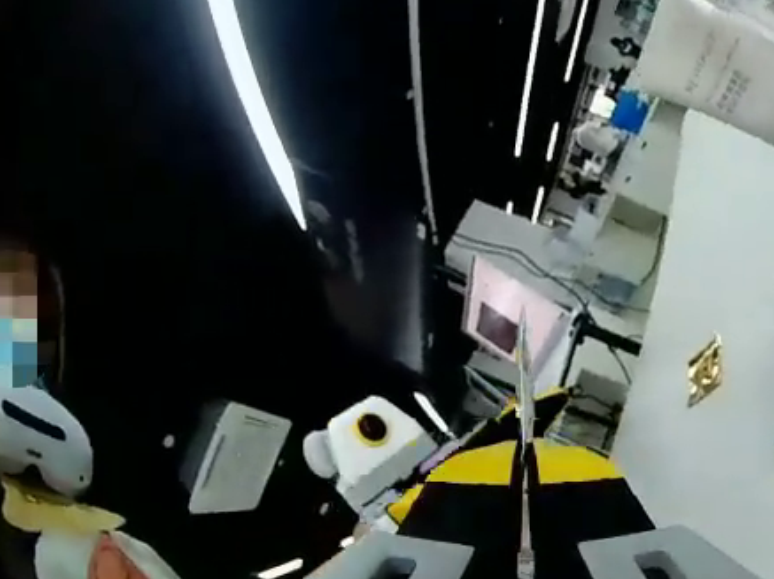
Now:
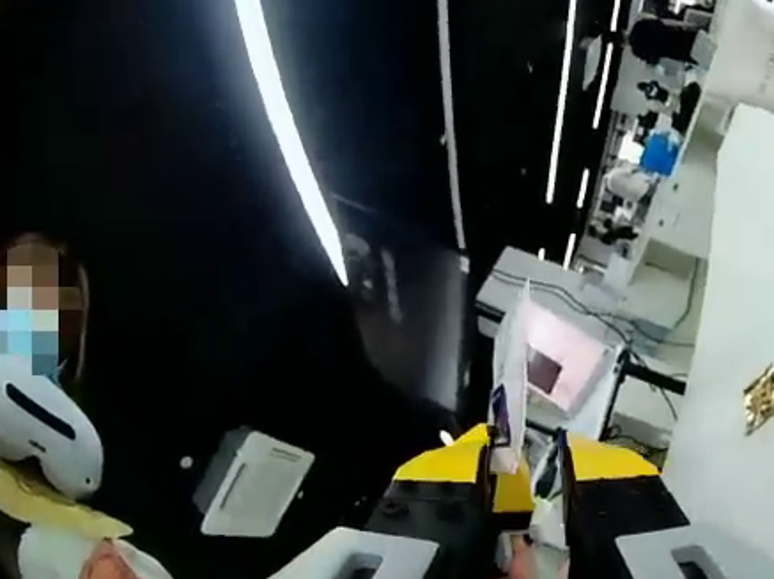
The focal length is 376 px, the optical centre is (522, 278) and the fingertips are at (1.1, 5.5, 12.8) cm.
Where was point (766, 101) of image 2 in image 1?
[693, 101]
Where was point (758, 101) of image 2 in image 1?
[685, 100]
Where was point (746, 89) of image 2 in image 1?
[673, 87]
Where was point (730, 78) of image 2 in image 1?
[657, 74]
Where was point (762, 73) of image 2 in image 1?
[691, 72]
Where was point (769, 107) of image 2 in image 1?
[696, 106]
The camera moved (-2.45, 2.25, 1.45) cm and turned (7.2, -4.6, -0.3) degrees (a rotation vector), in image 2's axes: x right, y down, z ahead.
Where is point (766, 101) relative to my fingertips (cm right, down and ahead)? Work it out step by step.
Same point in image 1: (693, 101)
Lens distortion: too large to triangulate
Estimated depth ~ 14.3 cm
Right of the camera ~ 12.1 cm
Down from the camera ~ -8.8 cm
Offset = (right, down, depth) - fingertips = (12.1, -8.8, 14.3) - (1.1, 5.5, 12.8) = (11.0, -14.3, 1.5) cm
Between the fingers? no
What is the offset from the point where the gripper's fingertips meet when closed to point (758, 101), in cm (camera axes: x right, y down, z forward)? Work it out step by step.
Same point in image 1: (685, 100)
Lens distortion: too large to triangulate
Estimated depth ~ 14.6 cm
Right of the camera ~ 11.9 cm
Down from the camera ~ -8.9 cm
Offset = (right, down, depth) - fingertips = (11.9, -8.9, 14.6) - (1.1, 5.5, 12.8) = (10.8, -14.4, 1.8) cm
Between the fingers? no
